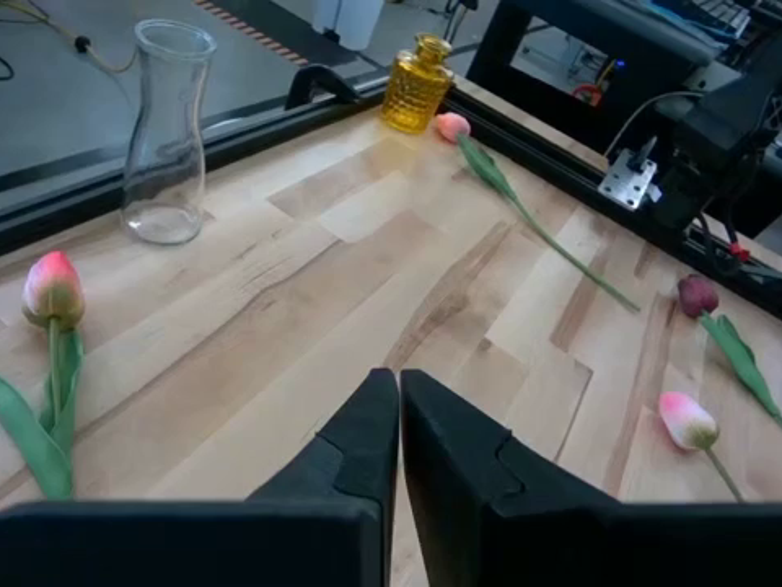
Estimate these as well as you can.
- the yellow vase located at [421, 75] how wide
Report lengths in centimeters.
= 6.6
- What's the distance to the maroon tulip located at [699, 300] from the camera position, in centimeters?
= 52.2
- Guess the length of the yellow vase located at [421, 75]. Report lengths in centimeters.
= 11.0
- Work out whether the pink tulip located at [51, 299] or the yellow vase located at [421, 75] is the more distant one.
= yellow vase
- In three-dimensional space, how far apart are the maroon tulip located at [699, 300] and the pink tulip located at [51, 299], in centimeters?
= 56.4
